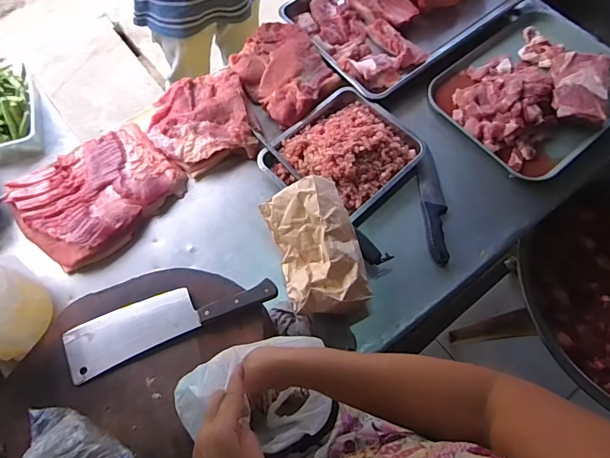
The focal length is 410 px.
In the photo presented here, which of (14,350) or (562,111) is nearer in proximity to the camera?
(14,350)

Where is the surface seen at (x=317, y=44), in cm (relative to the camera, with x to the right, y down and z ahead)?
(2.9, -45.5, 101.3)

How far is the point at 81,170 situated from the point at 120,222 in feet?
0.518

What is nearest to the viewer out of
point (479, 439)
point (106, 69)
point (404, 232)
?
point (479, 439)

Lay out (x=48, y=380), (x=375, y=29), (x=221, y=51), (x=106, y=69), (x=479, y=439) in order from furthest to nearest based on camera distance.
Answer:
(x=106, y=69)
(x=221, y=51)
(x=375, y=29)
(x=48, y=380)
(x=479, y=439)

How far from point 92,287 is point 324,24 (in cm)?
82.1

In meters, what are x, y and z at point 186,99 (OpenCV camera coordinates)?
(-0.268, -0.291, 0.914)

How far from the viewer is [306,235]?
0.762m

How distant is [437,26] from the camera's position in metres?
1.107

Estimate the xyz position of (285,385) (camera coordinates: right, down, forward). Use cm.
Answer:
(-2.3, 18.3, 47.8)

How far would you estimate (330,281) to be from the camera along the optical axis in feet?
2.395

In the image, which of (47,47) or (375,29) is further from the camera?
(47,47)

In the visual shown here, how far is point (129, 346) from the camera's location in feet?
2.234

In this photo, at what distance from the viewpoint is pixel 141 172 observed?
0.874 metres

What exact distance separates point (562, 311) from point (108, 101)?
2002 mm

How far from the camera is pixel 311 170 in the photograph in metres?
0.871

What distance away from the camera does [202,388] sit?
50.6 cm

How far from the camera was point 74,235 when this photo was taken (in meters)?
0.807

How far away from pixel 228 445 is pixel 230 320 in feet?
1.120

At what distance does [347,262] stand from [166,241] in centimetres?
38.7

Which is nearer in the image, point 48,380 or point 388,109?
point 48,380

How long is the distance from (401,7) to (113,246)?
2.991 feet

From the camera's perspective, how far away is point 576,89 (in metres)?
0.913
